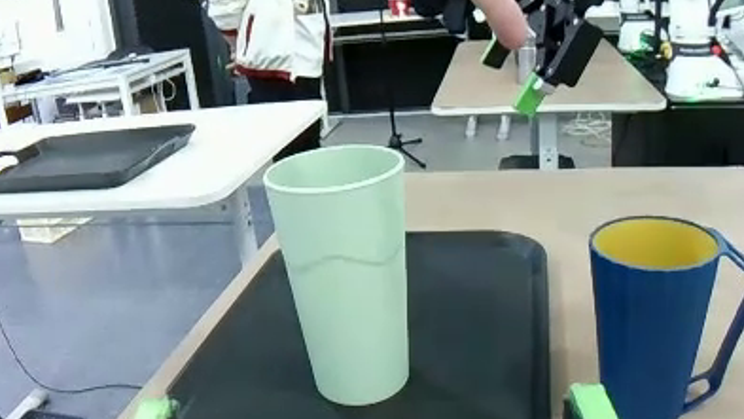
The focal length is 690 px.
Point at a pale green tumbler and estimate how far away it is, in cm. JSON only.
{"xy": [337, 200], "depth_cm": 38.3}
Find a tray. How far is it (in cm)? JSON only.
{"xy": [105, 160], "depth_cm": 110.5}
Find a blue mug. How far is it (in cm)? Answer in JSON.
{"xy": [673, 298], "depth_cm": 35.0}
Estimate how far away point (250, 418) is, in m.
0.448
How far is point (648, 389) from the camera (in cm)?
38.4
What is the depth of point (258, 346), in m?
0.535
